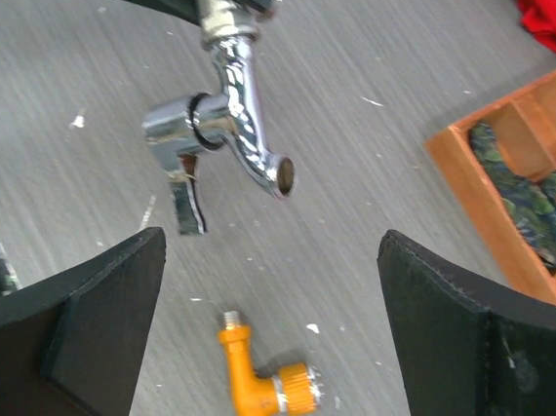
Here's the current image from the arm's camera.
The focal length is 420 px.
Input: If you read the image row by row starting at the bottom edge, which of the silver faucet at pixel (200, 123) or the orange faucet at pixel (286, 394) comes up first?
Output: The orange faucet.
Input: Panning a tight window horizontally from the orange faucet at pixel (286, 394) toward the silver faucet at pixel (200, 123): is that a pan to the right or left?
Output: Left.
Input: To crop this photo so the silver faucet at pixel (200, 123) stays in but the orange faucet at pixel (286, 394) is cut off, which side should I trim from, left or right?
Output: Right.
